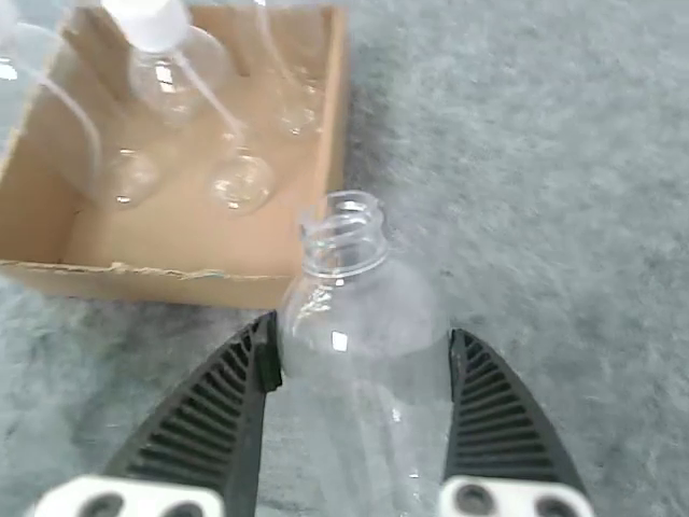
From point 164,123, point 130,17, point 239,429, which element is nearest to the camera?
point 239,429

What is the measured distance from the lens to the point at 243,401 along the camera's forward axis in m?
0.104

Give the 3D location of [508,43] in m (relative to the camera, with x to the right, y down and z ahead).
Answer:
(0.103, -0.144, 0.325)

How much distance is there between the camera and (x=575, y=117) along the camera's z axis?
0.296 meters

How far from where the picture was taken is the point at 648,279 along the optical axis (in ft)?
0.816

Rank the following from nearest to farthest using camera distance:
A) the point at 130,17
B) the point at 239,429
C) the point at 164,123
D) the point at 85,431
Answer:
the point at 239,429, the point at 130,17, the point at 85,431, the point at 164,123

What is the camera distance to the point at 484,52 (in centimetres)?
32.3

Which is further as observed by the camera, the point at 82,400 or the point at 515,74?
the point at 515,74

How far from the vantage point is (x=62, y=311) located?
262mm

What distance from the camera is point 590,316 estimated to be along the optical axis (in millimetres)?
242

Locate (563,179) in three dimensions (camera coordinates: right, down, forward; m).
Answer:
(0.119, -0.046, 0.277)

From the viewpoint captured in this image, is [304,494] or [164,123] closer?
[304,494]

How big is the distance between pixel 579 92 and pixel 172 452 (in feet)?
1.017

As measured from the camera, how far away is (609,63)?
312mm

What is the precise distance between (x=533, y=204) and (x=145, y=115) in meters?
0.246

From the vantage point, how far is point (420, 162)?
0.290 meters

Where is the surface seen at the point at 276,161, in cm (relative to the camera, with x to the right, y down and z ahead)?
(-4.8, -6.1, 29.9)

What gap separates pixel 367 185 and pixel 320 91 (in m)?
0.075

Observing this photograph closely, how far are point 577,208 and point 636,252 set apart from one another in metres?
0.037

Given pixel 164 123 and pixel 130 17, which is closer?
pixel 130 17

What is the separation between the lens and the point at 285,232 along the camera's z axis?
0.915 feet

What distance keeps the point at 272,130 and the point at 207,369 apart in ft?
0.739

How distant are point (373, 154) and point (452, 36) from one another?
0.111 metres
